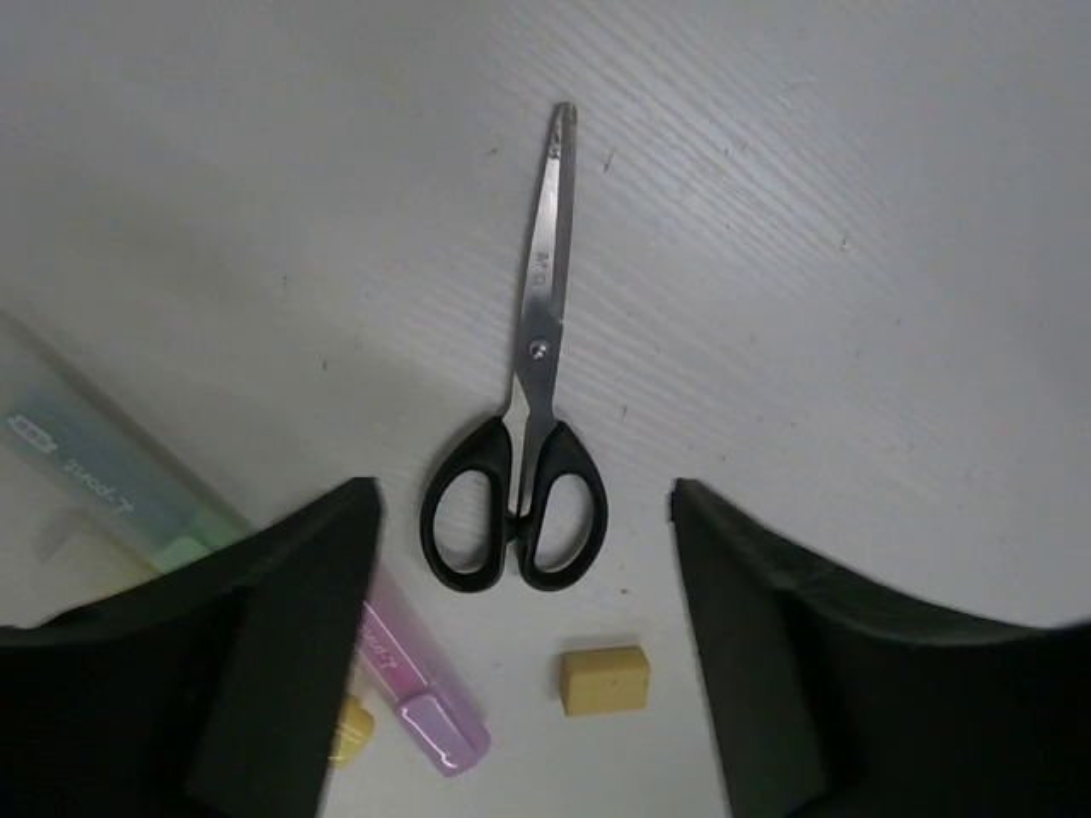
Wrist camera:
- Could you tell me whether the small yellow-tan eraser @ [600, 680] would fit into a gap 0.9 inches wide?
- No
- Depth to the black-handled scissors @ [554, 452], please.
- Roughly 0.220 meters
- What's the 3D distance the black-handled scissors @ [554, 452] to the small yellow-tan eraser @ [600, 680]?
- Roughly 0.096 meters
